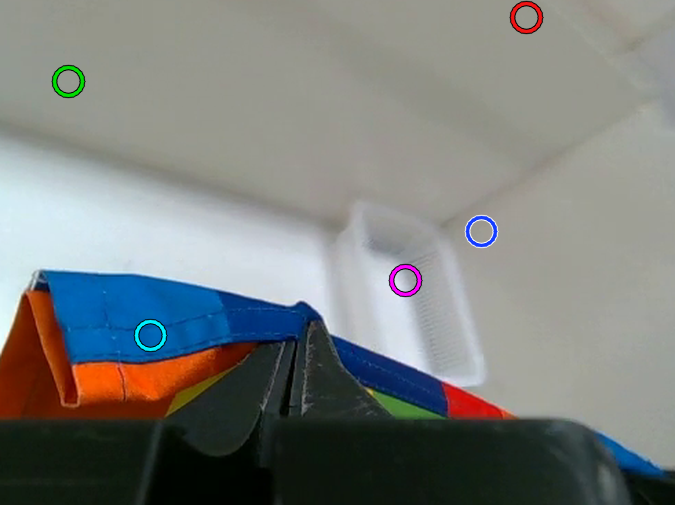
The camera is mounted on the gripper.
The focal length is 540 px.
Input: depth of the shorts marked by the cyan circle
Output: About 0.115 metres.
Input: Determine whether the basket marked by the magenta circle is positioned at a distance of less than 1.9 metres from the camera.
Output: Yes.
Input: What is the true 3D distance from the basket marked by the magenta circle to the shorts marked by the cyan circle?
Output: About 1.048 metres.
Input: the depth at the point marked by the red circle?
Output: About 0.689 metres.
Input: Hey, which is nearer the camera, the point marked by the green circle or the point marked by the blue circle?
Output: The point marked by the green circle.
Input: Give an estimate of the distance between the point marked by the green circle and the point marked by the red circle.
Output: About 0.574 metres.
